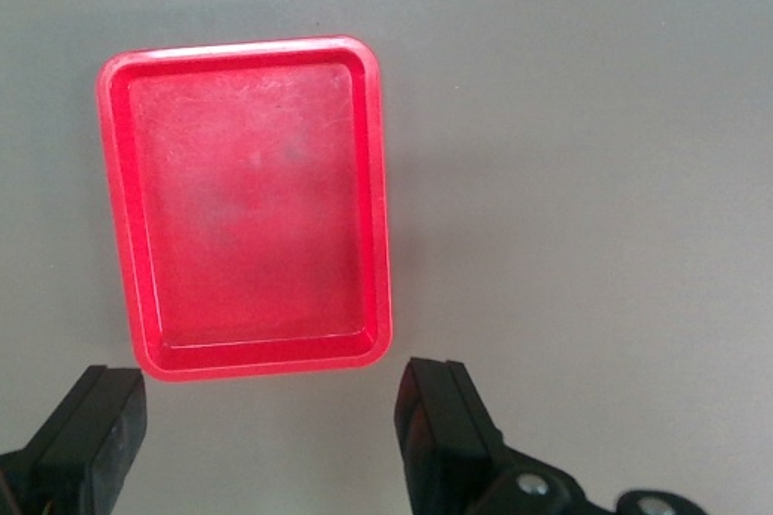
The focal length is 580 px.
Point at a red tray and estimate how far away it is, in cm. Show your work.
Position in the image: (243, 148)
Edge pixels: (235, 45), (259, 374)
Size in the image = √((259 - 235)² + (374 - 45)²) = 330 px
Physical size ≈ 33.1 cm
Distance from the camera = focal length × physical size / size in the image = 580 × 33.1 / 330 = 58.2 cm
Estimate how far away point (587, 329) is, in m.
0.626
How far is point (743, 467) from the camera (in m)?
0.665
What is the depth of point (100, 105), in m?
0.540
